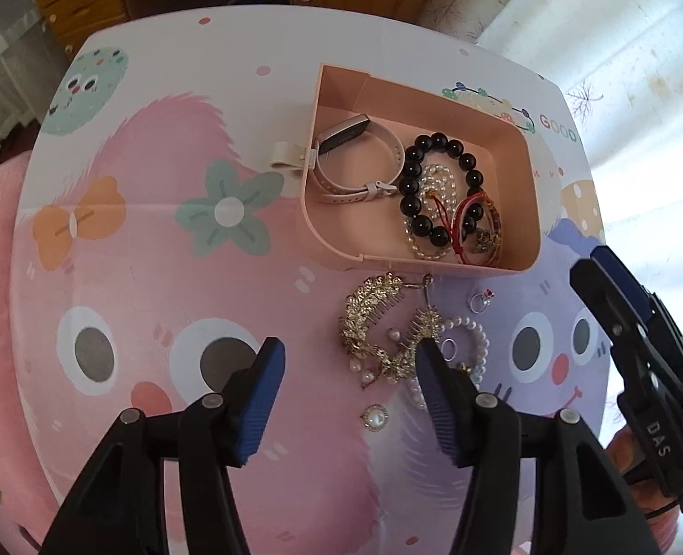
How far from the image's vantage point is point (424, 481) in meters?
0.223

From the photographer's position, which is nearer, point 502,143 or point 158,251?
point 158,251

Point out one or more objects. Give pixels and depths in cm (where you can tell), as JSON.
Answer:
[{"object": "pearl earring", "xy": [375, 418], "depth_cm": 22.0}, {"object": "ring", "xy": [481, 300]}, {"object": "black bead bracelet", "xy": [427, 191]}, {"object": "watch", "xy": [354, 162], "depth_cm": 23.2}, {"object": "round table", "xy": [118, 258], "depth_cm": 18.8}, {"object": "pink tray", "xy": [523, 142], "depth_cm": 21.9}]

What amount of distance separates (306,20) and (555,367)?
490mm

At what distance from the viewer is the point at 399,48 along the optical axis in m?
0.260

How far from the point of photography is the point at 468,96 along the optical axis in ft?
0.892

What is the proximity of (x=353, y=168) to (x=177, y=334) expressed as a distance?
0.191 metres

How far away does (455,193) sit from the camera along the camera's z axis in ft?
0.797

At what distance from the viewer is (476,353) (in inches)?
9.61

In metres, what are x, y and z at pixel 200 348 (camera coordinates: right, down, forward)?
(-0.104, 0.053, 0.198)

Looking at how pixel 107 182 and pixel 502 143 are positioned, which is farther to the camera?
pixel 502 143

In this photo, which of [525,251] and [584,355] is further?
[584,355]

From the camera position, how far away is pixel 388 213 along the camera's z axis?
0.765 feet

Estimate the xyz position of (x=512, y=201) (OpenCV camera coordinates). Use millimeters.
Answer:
(161, -70, 240)

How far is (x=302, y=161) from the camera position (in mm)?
192

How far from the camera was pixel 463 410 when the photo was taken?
0.233 ft

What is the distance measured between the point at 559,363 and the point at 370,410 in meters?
0.236

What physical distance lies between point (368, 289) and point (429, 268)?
4.9cm
